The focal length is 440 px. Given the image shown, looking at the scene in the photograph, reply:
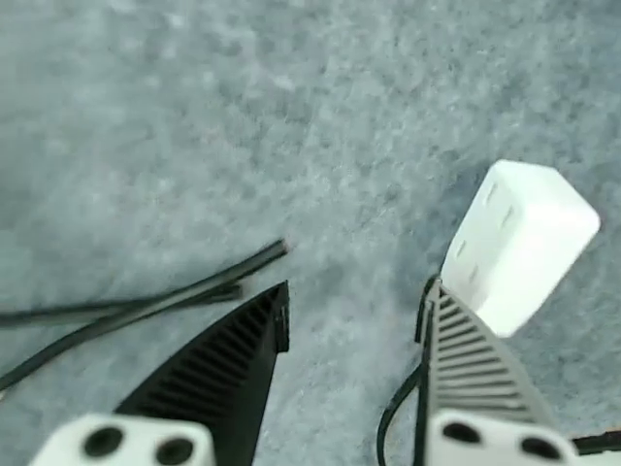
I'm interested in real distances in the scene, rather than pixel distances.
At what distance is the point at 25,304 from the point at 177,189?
7.3 centimetres

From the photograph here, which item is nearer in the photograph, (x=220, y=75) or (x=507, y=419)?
(x=507, y=419)

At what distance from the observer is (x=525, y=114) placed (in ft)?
0.423

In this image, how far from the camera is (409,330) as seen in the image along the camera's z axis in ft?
0.544

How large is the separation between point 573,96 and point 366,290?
8.7 centimetres

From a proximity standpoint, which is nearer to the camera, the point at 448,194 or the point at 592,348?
the point at 448,194

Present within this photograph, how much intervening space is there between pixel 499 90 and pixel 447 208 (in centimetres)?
3.8

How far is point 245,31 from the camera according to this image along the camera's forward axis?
11.7cm

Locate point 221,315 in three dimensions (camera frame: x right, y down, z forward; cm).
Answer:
(-3.2, 3.0, 15.9)

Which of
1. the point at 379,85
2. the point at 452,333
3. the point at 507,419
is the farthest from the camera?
the point at 379,85

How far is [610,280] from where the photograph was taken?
158 millimetres

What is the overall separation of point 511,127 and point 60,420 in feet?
0.668

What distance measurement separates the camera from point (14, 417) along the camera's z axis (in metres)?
0.181

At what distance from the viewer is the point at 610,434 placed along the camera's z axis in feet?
0.649

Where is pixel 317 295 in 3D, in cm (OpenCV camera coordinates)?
(0.3, 2.2, 15.7)

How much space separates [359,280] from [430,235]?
0.094 feet

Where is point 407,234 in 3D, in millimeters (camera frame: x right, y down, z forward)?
(32, 0, 146)

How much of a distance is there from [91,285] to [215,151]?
67mm

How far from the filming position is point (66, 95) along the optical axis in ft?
0.403

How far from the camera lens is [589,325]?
0.168 m

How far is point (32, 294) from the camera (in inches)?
6.02

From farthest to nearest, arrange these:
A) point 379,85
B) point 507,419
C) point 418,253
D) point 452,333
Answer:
point 418,253
point 379,85
point 452,333
point 507,419
